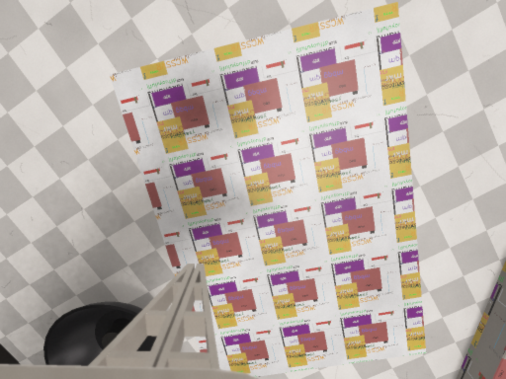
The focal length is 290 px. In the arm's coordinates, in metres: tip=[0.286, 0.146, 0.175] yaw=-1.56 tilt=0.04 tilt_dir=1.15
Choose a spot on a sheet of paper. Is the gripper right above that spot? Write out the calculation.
Sheet of paper: pixel (288, 190)
Going straight down, the gripper lands at: (228, 193)
Gap right in the picture: about 0.048 m
Gap up in the picture: about 0.003 m
Picture right, in the arm's axes = (cos(yaw), sin(yaw)) = (cos(-1.56), sin(-1.56)) = (0.011, -1.000)
Picture up, in the arm's axes = (-sin(yaw), cos(yaw)) = (1.000, 0.011)
Move = gap right * picture right + gap up * picture up = 0.048 * (0.011, -1.000) + 0.003 * (1.000, 0.011) = (0.004, -0.048) m
Target = tip + move = (0.286, 0.146) + (0.004, -0.048) = (0.290, 0.098) m
Distance to move = sqrt(0.004^2 + (-0.048)^2) = 0.048 m
Lined up (within 0.02 m)? 0.048 >= 0.02, so no
